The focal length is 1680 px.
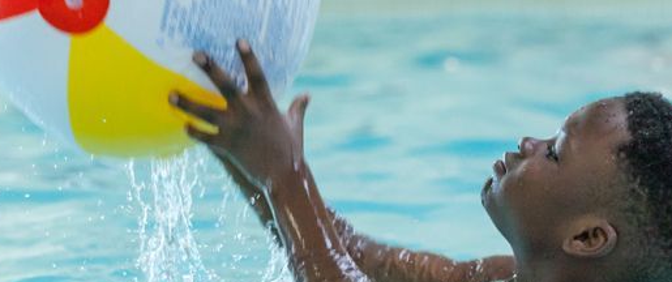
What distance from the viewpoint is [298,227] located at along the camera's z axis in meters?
2.53

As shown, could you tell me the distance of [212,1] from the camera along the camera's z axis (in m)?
2.45

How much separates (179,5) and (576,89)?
313 cm

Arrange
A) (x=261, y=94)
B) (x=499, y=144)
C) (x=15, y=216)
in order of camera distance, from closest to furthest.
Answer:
(x=261, y=94) < (x=15, y=216) < (x=499, y=144)

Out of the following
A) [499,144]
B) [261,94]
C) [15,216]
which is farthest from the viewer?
[499,144]

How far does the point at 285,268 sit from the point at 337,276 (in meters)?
0.68

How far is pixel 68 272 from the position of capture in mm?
3570

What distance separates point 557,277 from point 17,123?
2.58 meters

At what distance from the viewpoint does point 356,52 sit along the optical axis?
607 cm

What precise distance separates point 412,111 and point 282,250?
2.24 metres

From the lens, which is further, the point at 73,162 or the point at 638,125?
the point at 73,162

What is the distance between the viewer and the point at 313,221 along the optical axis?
2.54m

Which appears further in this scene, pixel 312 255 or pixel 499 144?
pixel 499 144

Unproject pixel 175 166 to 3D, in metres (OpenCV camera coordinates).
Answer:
(-0.28, 0.04, 2.91)

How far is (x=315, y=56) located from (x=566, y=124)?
3.29 meters

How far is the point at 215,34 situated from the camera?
2.45 metres

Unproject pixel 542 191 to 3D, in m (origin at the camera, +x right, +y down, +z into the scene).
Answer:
(0.33, 0.08, 2.70)

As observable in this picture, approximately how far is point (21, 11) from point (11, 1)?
25mm

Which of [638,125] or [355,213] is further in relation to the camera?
[355,213]

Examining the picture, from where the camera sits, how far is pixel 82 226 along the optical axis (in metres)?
3.91

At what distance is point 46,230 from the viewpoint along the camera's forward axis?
3.89 metres

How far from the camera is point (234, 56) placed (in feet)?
8.06

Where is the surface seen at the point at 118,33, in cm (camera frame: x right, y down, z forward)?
(-31, -16, 243)
